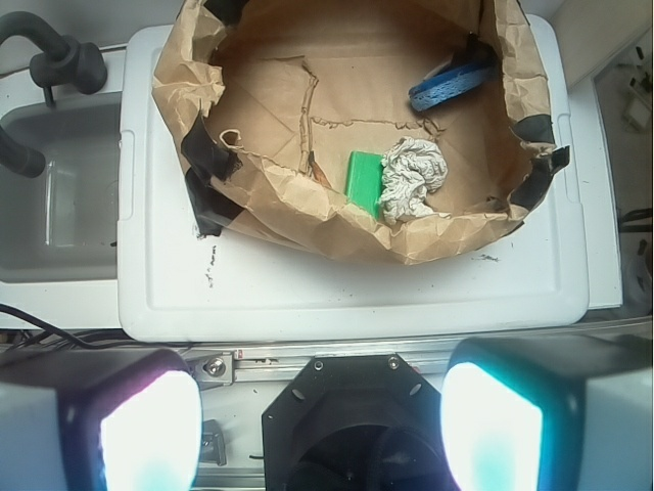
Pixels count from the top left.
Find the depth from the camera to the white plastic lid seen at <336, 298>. 0.286 m
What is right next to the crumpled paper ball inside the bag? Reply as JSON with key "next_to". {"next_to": "green block"}
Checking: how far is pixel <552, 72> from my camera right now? 0.292 m
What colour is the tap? Dark grey
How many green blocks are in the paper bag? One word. One
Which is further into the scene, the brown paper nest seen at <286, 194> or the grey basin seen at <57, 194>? the grey basin
